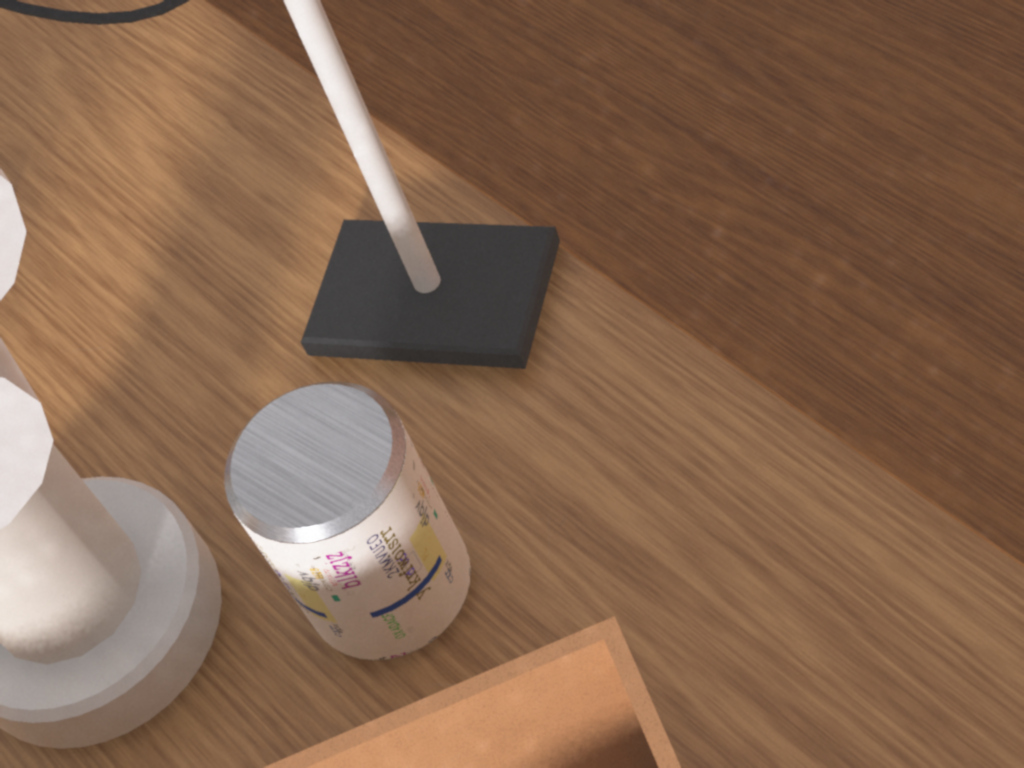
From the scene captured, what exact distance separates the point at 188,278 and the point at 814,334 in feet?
2.977

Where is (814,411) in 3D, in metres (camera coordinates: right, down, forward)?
(0.277, 0.025, 1.667)

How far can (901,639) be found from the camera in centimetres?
72.5

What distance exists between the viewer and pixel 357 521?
0.688 metres

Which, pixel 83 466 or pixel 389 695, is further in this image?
pixel 83 466

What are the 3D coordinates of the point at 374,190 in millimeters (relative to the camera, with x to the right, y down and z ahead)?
(-61, -86, 806)

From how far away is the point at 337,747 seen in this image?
62.1 cm

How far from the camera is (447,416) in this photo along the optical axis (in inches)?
33.06

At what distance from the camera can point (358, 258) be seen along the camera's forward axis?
0.887 meters

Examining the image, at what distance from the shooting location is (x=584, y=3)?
6.697ft

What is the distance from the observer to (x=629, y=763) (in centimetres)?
69.8

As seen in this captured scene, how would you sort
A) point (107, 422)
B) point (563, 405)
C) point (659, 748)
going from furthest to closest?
point (107, 422)
point (563, 405)
point (659, 748)

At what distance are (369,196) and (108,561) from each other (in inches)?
10.24

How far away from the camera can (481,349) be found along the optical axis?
2.752 feet

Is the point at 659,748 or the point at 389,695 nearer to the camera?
the point at 659,748

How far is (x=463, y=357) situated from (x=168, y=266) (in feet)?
0.605

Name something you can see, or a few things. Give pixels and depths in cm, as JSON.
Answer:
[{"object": "can", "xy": [349, 519], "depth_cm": 68.8}]

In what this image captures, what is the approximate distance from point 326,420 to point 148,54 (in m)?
0.400
